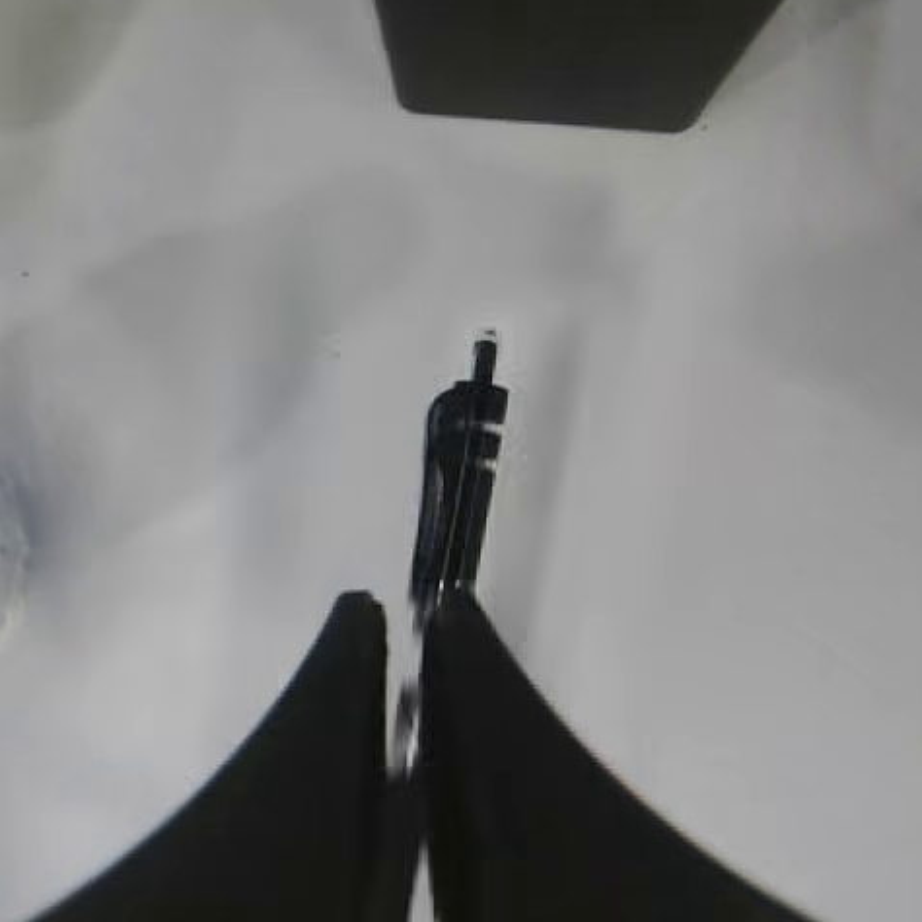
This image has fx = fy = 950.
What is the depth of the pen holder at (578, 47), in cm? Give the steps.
Physical size ≈ 7.2 cm
Opposite edges: (390, 61), (738, 61)
Apparent size = 738 − 390 = 348 px
Depth = focal length × physical size / apparent size = 950 × 7.2 / 348 = 19.7 cm
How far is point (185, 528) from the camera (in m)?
0.249
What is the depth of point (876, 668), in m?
0.234
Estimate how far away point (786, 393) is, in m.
0.235
